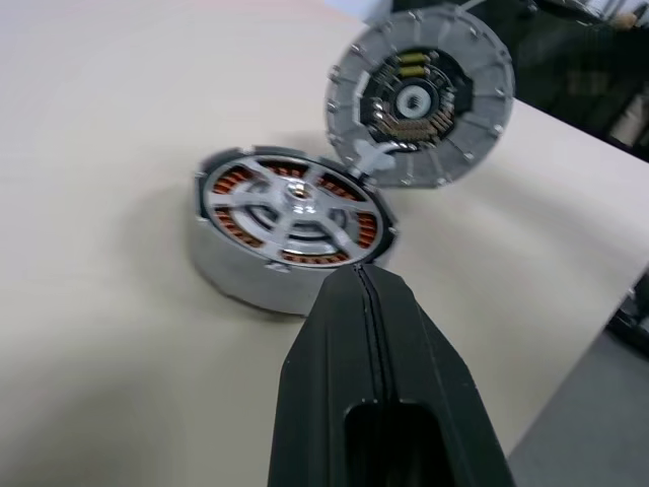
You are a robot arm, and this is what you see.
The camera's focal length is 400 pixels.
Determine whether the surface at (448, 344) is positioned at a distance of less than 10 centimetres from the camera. yes
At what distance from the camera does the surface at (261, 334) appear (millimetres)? 153 millimetres
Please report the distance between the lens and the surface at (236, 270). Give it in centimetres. 15.2 centimetres
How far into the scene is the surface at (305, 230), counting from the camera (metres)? 0.167 metres
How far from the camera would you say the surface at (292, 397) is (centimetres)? 6.2 centimetres
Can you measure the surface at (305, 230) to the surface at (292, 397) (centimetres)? 10.9 centimetres
